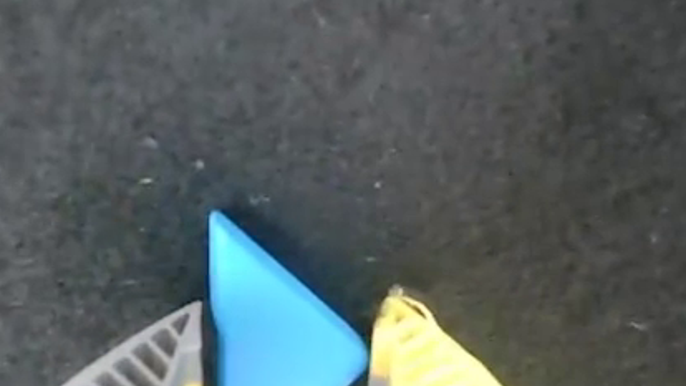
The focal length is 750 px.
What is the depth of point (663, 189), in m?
0.11
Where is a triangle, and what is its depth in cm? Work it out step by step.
Location: (274, 352)
Opposite edges: (215, 355), (366, 352)
Apparent size = sqrt((366 - 215)^2 + (355 - 352)^2) = 151 px
True size: about 2.2 cm
Depth = focal length * true size / apparent size = 750 * 2.2 / 151 = 10.9 cm
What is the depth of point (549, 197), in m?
0.11
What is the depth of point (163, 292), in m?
0.11
